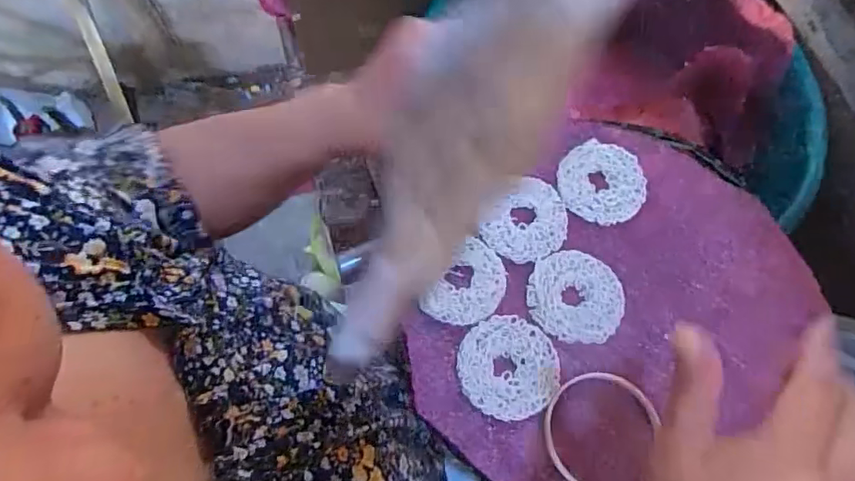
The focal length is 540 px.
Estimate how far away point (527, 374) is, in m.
0.429
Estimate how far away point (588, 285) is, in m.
0.456
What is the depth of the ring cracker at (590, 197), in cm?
50.2
